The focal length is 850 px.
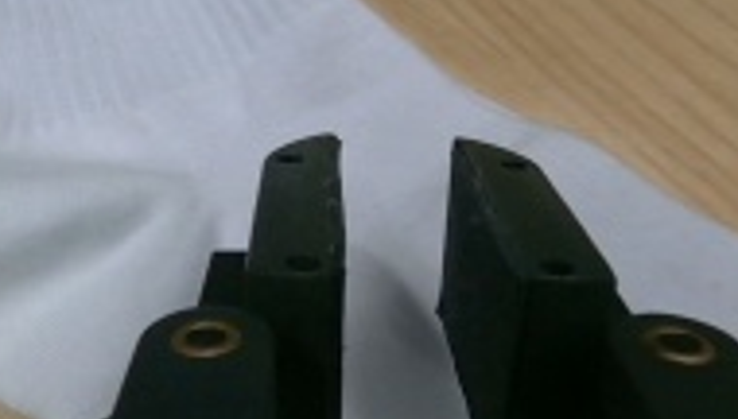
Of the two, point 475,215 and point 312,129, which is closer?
point 475,215

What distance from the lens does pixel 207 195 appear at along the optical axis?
13.2 cm

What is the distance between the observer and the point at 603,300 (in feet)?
0.245

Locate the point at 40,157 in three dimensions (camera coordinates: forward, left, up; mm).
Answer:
(140, 56, 9)

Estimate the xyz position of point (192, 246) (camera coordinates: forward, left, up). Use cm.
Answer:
(12.3, 2.6, -0.5)

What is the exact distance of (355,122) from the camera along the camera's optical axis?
0.147 m

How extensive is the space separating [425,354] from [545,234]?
0.144 ft

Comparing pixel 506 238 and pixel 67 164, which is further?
pixel 67 164

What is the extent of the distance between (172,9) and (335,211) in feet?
0.299

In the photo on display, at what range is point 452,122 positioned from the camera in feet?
0.484

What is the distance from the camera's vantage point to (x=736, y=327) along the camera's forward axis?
13.3 cm

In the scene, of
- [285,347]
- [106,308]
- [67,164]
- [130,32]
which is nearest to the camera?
[285,347]

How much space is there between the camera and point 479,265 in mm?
86

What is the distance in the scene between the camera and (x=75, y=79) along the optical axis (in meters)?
0.154

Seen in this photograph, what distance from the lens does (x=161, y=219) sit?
0.407 feet

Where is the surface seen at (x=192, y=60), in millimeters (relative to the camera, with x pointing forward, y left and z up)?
(156, 33, 28)

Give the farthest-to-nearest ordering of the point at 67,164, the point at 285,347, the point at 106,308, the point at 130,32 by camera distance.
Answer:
the point at 130,32 > the point at 67,164 > the point at 106,308 > the point at 285,347

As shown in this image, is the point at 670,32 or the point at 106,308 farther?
the point at 670,32

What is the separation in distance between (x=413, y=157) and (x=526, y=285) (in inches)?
2.79

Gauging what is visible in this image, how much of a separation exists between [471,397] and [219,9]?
102mm

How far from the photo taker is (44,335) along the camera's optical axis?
4.56 inches

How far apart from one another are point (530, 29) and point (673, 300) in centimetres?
5.8
